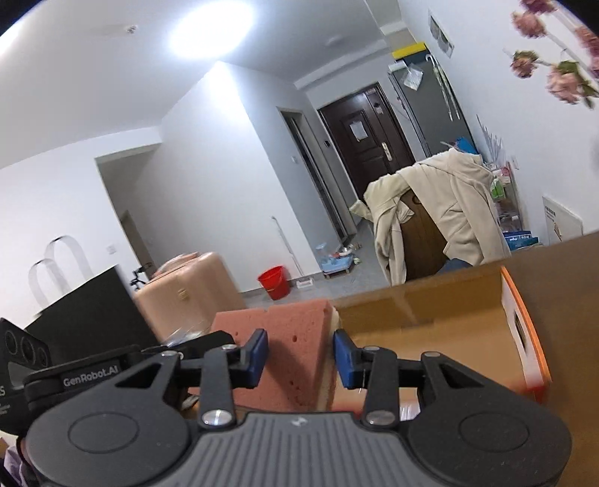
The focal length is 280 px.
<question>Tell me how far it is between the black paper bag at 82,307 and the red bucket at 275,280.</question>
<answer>roughly 8.9 ft</answer>
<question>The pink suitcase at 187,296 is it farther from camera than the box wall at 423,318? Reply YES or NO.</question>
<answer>YES</answer>
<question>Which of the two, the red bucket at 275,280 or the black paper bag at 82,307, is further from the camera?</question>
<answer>the red bucket</answer>
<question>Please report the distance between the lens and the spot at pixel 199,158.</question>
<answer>roughly 9.8 ft</answer>
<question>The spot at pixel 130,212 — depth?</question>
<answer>roughly 12.8 ft</answer>
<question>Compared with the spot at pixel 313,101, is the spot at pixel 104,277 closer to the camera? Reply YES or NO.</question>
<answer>YES</answer>
